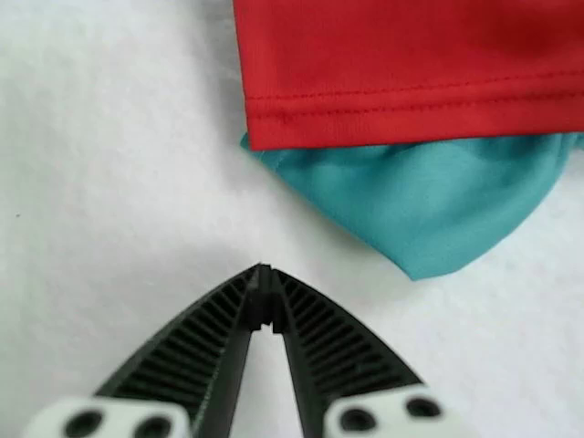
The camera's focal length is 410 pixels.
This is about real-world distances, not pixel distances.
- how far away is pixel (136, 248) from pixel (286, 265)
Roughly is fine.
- 6 cm
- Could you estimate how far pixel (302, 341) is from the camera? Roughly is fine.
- 10 cm
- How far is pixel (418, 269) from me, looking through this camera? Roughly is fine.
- 16 cm
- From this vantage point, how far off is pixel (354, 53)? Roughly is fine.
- 16 cm
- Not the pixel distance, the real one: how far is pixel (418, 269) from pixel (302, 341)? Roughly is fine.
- 8 cm
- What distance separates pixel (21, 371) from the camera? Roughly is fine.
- 17 cm
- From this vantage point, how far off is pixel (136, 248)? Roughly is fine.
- 18 cm
